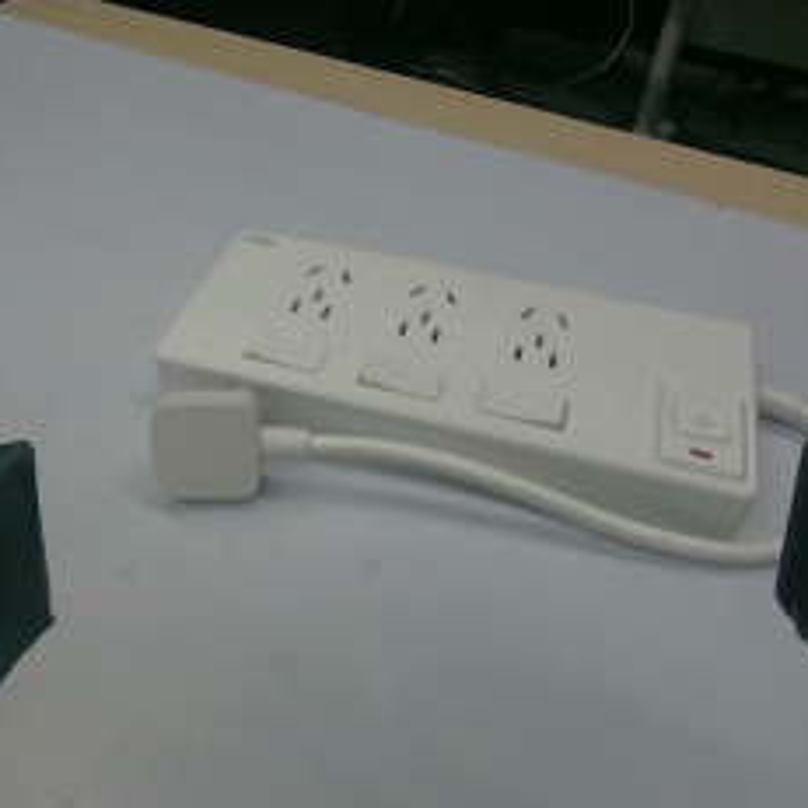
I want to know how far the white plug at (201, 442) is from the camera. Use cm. 25.4 centimetres
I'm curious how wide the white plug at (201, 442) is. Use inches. 1.4 inches
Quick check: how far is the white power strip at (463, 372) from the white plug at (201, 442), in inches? 3.8 inches
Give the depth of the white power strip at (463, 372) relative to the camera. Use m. 0.275 metres
